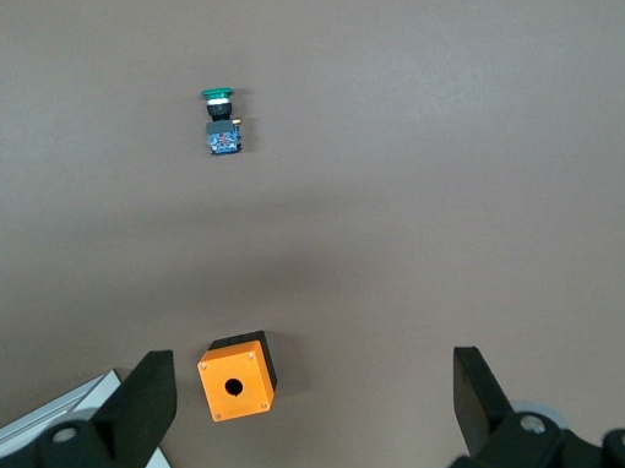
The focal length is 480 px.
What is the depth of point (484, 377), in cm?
12.7
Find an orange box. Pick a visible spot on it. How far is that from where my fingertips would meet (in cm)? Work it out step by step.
Where the fingertips would meet: at (314, 357), depth ≈ 16.4 cm
Orange box: at (235, 369), depth ≈ 57.0 cm
Forward = object depth − fingertip depth = 57.0 − 16.4 = 40.6 cm
Right of the fingertips ≈ -12.2 cm
Down from the fingertips ≈ 16.4 cm
Total distance = √(forward² + right² + down²) = √(40.6² + (-12.2)² + 16.4²) = 45.5 cm
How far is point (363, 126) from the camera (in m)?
0.60
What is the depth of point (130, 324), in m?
0.63
